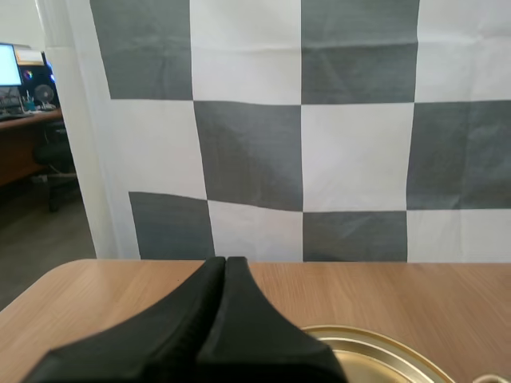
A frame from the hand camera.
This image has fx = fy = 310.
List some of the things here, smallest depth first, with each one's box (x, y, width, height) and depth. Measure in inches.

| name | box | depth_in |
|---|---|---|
| wooden desk | [0, 260, 511, 123] | 13.9 |
| checkered cloth | [78, 0, 433, 262] | 17.7 |
| wooden desk | [0, 109, 62, 78] | 99.3 |
| black office chair | [33, 121, 46, 91] | 115.0 |

